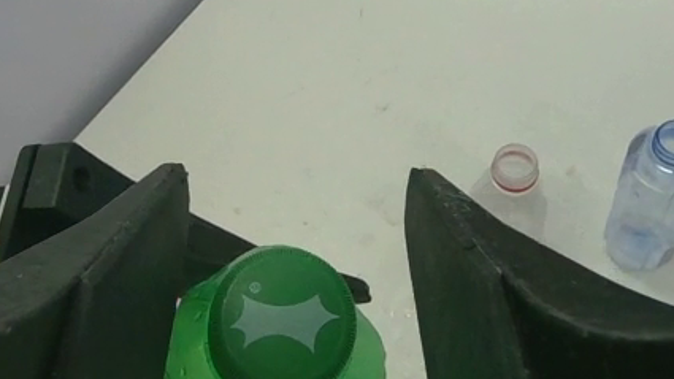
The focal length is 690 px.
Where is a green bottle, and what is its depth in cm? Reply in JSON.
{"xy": [276, 360], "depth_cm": 13.3}
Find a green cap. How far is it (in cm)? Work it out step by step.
Pixel: (281, 308)
Endpoints: (212, 310), (353, 345)
Apparent size = sqrt((353 - 212)^2 + (345 - 310)^2) = 145 px
Real size: about 2.9 cm
Distance = focal length * real size / apparent size = 690 * 2.9 / 145 = 13.8 cm
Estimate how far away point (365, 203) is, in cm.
66.1
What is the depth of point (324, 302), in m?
0.139
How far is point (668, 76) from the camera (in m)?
0.662
